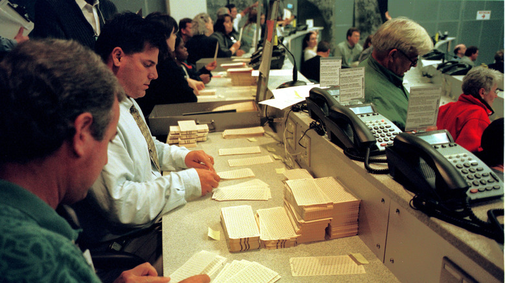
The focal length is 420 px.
The distance between the lens and the paper document at 423,107 is 1095 millimetres.
The camera sees pixel 175,226 at a depth of 1260 millimetres.
Relative to the camera, the seated person at 139,152 sits at a depth of 1353 millimetres.
